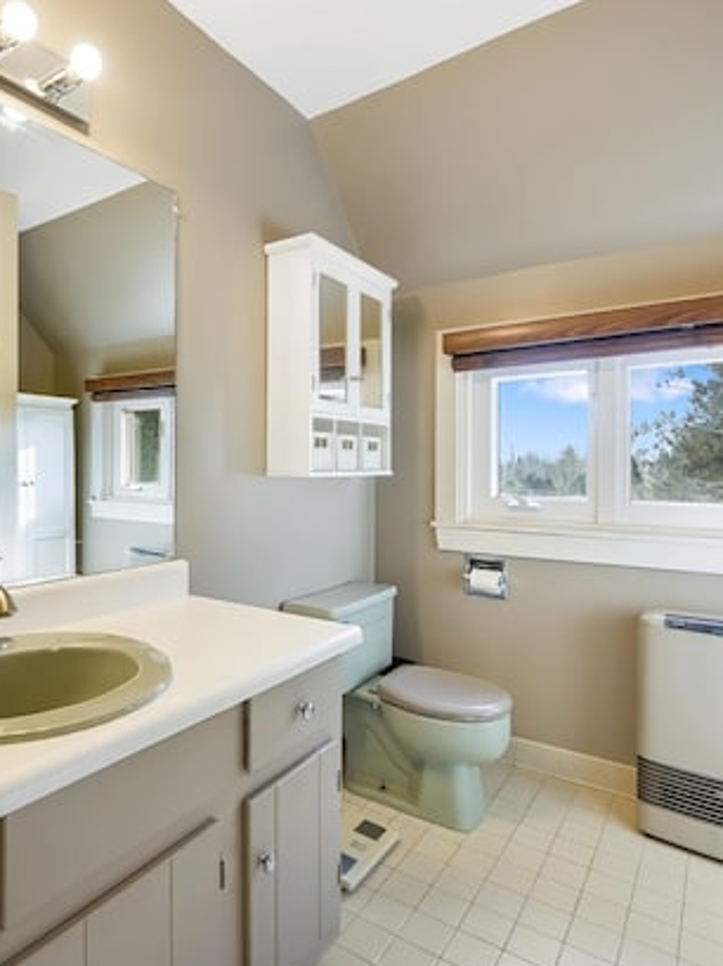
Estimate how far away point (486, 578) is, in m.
2.357
